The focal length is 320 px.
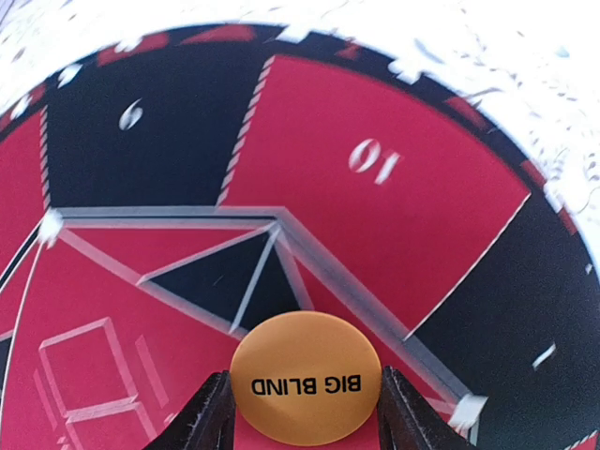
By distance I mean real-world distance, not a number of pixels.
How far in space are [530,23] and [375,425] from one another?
261 millimetres

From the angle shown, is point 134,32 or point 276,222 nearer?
point 276,222

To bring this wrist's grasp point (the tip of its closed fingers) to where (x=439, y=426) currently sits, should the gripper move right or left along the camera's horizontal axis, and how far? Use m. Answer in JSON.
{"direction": "right", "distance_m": 0.030}

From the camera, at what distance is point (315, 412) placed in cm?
8.9

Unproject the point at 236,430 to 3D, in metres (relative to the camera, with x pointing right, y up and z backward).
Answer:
(-0.025, -0.079, -0.103)

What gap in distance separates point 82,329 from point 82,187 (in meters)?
0.06

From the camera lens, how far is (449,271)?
11.7 centimetres

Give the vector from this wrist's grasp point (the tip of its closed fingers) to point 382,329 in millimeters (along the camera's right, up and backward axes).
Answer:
(28, 13, -19)

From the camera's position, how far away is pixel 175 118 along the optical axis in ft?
0.43

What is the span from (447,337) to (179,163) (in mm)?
130

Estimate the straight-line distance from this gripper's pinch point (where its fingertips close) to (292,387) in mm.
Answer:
7

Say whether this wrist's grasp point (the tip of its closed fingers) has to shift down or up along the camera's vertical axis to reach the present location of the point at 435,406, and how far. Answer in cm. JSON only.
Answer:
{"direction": "down", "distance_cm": 2.0}

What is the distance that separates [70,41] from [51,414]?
0.716 ft

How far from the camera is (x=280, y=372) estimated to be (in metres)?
0.09

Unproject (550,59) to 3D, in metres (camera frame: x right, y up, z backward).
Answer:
(0.165, 0.109, -0.148)

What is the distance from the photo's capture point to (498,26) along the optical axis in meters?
0.15

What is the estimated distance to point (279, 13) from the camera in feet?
0.48

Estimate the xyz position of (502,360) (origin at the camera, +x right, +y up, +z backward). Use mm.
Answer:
(85, -58, -108)

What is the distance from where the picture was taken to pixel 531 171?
127 mm

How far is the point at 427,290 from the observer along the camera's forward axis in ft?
0.38

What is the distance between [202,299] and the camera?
114mm

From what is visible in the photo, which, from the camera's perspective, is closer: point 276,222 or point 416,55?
point 276,222

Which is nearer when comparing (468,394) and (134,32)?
(468,394)

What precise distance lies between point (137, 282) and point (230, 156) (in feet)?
0.21

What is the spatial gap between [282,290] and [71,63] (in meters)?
0.18
